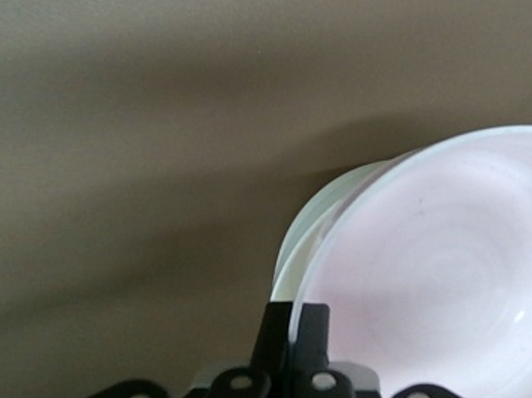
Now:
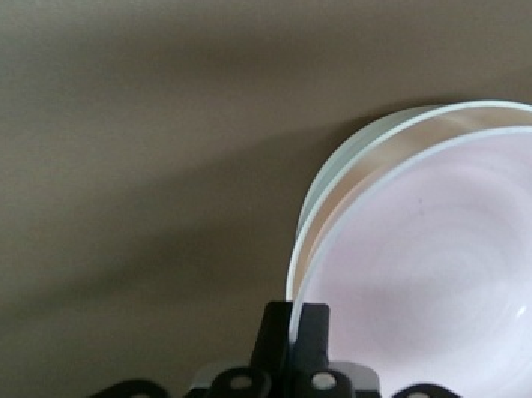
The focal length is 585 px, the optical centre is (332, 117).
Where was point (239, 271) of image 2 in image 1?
[238, 276]
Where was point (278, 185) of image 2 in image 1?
[276, 196]
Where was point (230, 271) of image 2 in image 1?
[229, 276]
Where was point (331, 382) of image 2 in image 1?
on the gripper
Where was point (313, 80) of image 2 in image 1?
[311, 99]
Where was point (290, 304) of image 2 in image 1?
on the gripper
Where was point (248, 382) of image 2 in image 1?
on the gripper
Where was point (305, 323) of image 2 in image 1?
on the gripper
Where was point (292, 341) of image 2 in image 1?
on the gripper
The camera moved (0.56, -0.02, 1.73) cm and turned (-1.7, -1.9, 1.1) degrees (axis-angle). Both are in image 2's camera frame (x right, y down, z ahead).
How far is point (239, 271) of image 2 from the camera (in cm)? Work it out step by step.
Match in image 1: (238, 276)
Lens distortion: small
Without the rotation = (238, 276) rotated by (1.7, 1.9, -1.1) degrees = (261, 258)
Shift in x = 261 − 239 = 22 px
Pixels from centre = 261 − 332 = -71 px
Depth = (focal length × move right − pixels from centre × move ahead) ÷ shift = (585 × 0.56 − (-71) × 1.73) ÷ 22 = (327.6 − (-122.83)) ÷ 22 = 450.43 ÷ 22 = 20.5 cm
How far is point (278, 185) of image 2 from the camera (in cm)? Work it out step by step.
Match in image 1: (276, 196)
Lens distortion: small
Without the rotation = (276, 196) rotated by (1.7, 1.9, -1.1) degrees = (297, 179)
Shift in x = 297 − 278 = 19 px
Pixels from centre = 297 − 332 = -35 px
Depth = (focal length × move right − pixels from centre × move ahead) ÷ shift = (585 × 0.56 − (-35) × 1.73) ÷ 19 = (327.6 − (-60.55)) ÷ 19 = 388.15 ÷ 19 = 20.4 cm
